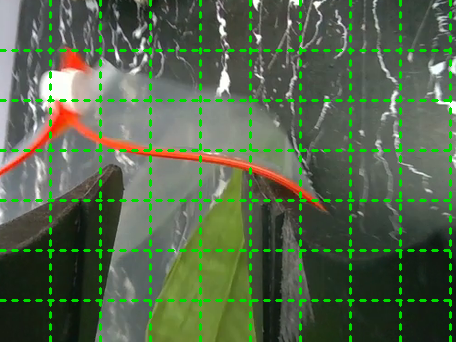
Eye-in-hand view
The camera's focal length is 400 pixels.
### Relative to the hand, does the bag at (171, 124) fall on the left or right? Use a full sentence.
To line up with the bag at (171, 124), the gripper must shift left.

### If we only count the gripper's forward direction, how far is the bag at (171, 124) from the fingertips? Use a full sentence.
The bag at (171, 124) lies ahead of the gripper tips, along the gripper axis, by 176 millimetres.

